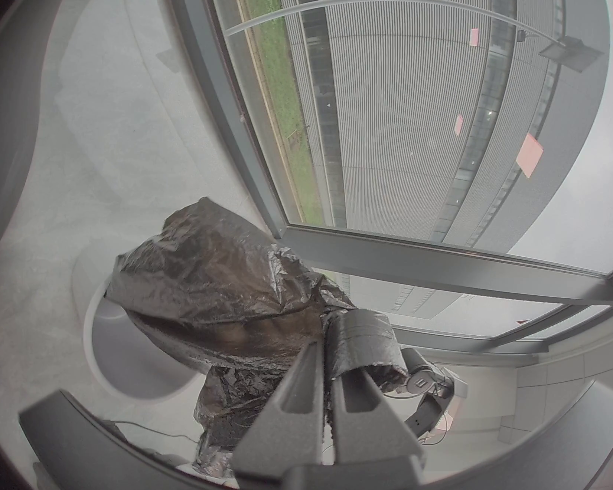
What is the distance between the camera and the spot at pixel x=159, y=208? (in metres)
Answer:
0.395 metres.
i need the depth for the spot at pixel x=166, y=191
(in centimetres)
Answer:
40.1 centimetres.
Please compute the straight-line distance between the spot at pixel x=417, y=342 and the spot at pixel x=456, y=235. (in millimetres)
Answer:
1683 millimetres.
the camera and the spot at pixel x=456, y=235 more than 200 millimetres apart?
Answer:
Yes.
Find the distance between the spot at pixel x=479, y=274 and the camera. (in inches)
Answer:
22.6 inches.
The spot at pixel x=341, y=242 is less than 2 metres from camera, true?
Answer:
Yes.
